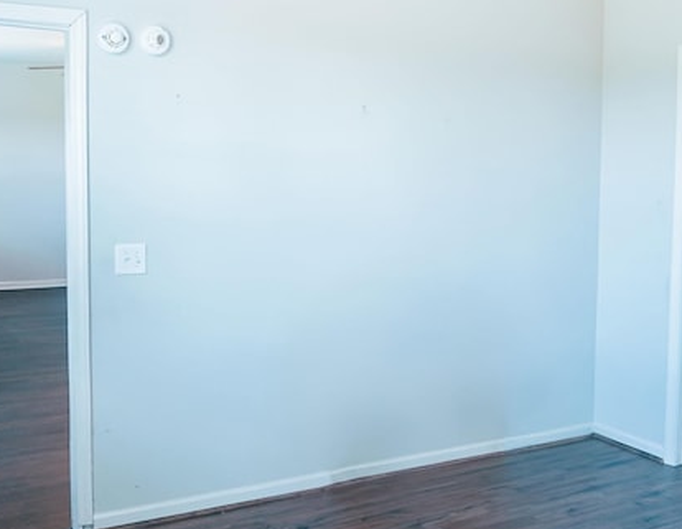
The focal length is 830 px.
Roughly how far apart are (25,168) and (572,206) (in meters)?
7.35

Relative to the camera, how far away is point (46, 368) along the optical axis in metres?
6.18

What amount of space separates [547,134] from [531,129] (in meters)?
0.11

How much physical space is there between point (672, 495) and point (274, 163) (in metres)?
2.38

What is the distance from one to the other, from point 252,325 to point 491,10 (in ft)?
6.47

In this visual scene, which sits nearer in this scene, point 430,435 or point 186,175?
point 186,175

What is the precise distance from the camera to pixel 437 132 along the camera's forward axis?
4.03m

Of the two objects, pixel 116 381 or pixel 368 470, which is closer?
pixel 116 381

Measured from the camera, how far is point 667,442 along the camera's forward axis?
4.23m

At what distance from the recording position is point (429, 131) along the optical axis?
401 centimetres

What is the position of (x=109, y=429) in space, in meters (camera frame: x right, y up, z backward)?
(-0.95, -0.67, -3.40)

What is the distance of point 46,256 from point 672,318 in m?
7.85

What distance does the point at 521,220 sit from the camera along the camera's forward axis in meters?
4.33

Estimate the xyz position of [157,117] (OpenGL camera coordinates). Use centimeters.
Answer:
(-75, 60, -336)

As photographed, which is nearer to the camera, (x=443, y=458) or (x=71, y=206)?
(x=71, y=206)

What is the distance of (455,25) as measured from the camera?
13.2 ft

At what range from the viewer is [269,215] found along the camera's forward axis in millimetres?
3629

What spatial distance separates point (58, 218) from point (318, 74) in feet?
23.2

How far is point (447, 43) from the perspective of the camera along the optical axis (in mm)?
4013

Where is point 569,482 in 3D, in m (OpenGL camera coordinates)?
(1.10, -1.05, -4.00)

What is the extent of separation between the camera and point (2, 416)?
5.03m
